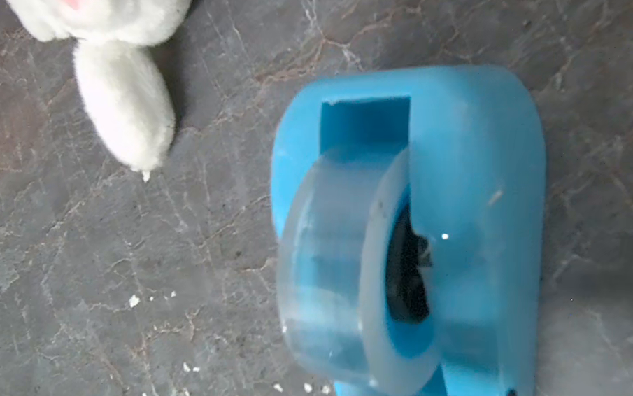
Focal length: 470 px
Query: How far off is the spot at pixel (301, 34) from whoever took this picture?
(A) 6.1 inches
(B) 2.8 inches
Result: A
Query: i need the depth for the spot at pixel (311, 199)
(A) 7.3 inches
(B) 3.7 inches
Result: B
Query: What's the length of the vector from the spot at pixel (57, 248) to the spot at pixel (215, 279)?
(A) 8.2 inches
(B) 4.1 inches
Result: B
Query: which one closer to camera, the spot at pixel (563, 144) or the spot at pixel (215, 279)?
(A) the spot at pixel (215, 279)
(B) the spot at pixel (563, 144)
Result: B
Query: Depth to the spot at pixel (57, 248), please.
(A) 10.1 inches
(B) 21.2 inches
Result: A
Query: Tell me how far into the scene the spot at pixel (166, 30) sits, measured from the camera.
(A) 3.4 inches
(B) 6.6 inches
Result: B
